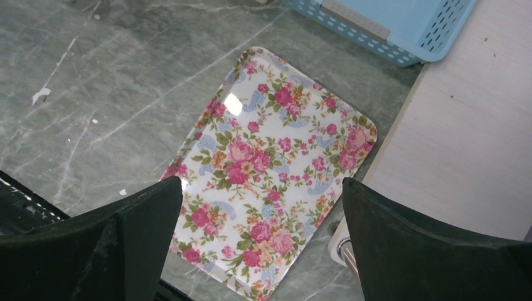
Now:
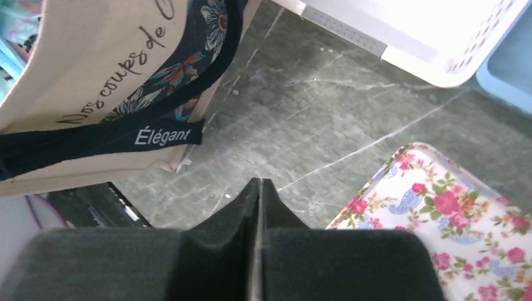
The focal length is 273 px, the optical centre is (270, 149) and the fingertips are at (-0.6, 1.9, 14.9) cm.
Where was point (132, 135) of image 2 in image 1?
out of view
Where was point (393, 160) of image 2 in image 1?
[239, 64]
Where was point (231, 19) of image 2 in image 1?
out of view
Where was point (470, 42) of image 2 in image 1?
out of view
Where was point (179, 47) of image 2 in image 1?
out of view
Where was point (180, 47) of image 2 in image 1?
out of view
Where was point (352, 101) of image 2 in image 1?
[205, 22]
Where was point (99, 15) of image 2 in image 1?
out of view
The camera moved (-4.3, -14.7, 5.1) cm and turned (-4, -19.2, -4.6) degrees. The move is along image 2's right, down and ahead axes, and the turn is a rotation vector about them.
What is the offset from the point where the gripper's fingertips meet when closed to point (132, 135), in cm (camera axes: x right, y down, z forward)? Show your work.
Match in image 1: out of view, so can't triangulate
Estimated depth ≈ 26.4 cm
Right of the camera ≈ -13.5 cm
Down from the camera ≈ -1.3 cm
Offset = (right, down, depth) − fingertips = (-13.5, -1.3, 26.4) − (-0.6, 1.9, 14.9) = (-12.9, -3.2, 11.5) cm
Is that point where the fingertips would close? no
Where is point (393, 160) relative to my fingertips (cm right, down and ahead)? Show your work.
Match in image 1: (239, 64)
Lens distortion: small
Corrected for the turn = (239, 64) rotated by (4, 19.2, 4.6) degrees = (340, 42)
Parallax in y = 42 − 160 = -118 px
Pixels from centre = 42 − 149 = -107 px
Depth = (focal length × move down − pixels from centre × move ahead) ÷ parallax = (273 × (-14.7) − (-107) × 5.1) ÷ (-118) = (-4013.1 − (-545.7)) ÷ (-118) = -3467.4 ÷ (-118) = 29.4 cm
Right of the camera = (x − centre x) × depth ÷ focal length = (393 − 270) × 29.4 ÷ 273 = 13.2 cm
Down from the camera = (y − centre y) × depth ÷ focal length = (160 − 149) × 29.4 ÷ 273 = 1.2 cm
Offset = (right, down, depth) − fingertips = (13.2, 1.2, 29.4) − (-0.6, 1.9, 14.9) = (13.8, -0.7, 14.5) cm
Is that point where the fingertips would close? no
